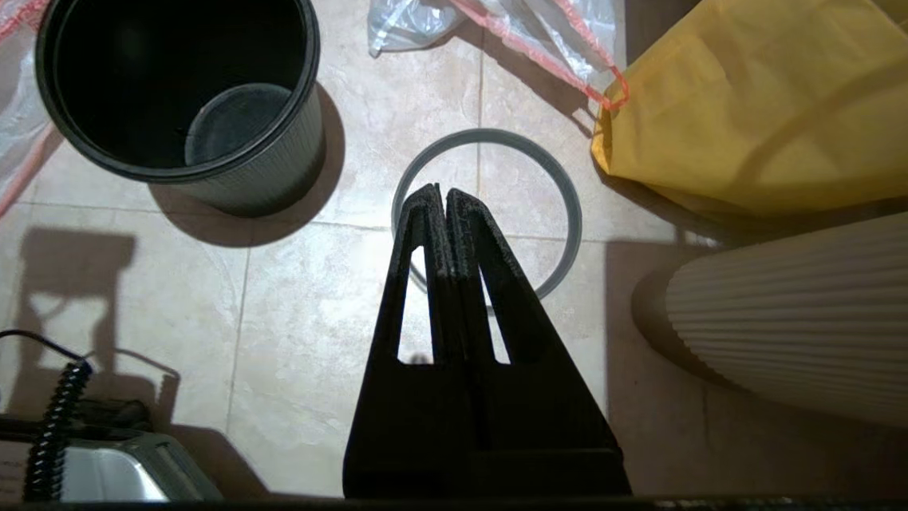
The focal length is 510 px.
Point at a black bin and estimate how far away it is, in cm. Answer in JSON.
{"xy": [131, 33], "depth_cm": 54.3}
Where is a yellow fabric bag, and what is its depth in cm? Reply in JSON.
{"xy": [752, 81], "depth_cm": 47.6}
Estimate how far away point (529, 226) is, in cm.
70.6
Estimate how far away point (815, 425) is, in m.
0.663
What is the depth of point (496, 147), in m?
0.725
